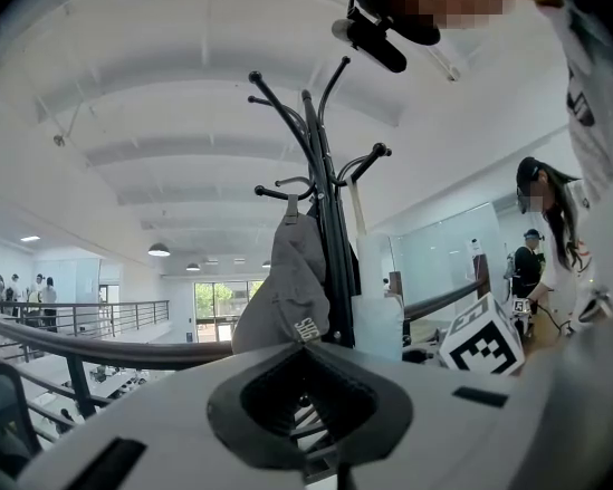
Locate the coat stand with one point.

column 331, row 228

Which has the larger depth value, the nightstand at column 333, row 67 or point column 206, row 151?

Nightstand not found.

From the camera, how far is point column 394, row 184? Roughly is fine.

~2.5 m.

Estimate the camera's range to point column 229, row 247. Roughly is fine.

~5.5 m.

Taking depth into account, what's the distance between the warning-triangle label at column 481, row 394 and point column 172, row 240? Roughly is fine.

Not in frame.

